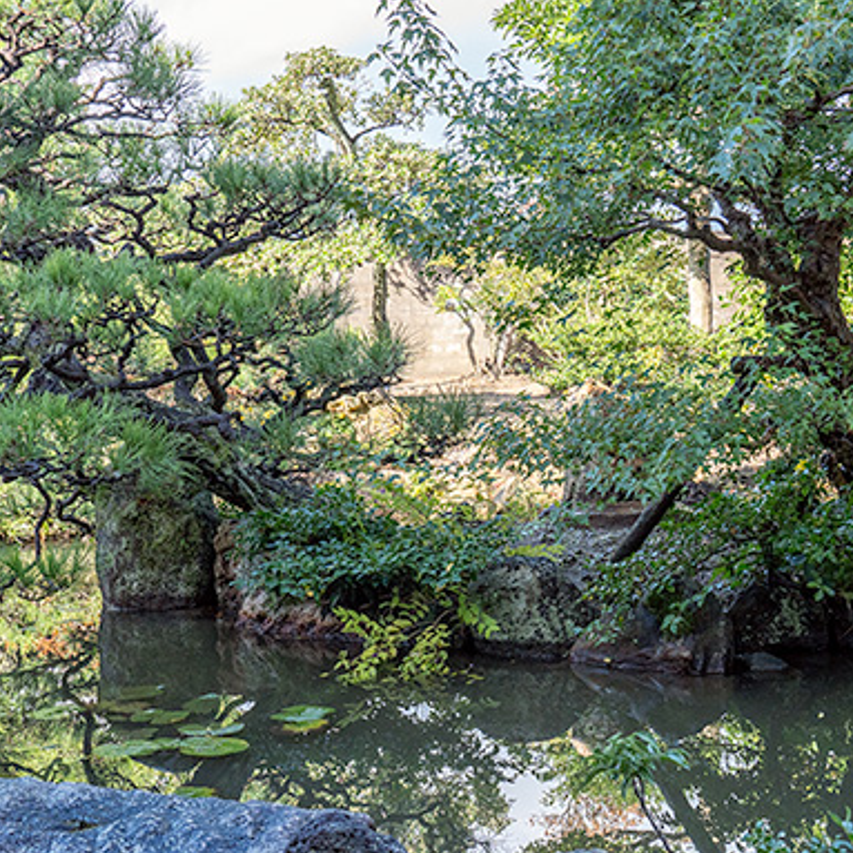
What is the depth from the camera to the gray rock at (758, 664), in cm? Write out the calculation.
Opposite edges: (734, 665), (789, 665)
Real size across the line of sight ≈ 27.5 cm
Apparent size = 789 - 734 = 55 px
Focal length ≈ 1060 px
Distance from the camera = focal length · real size / apparent size = 1060 · 27.5 / 55 = 530.0 cm
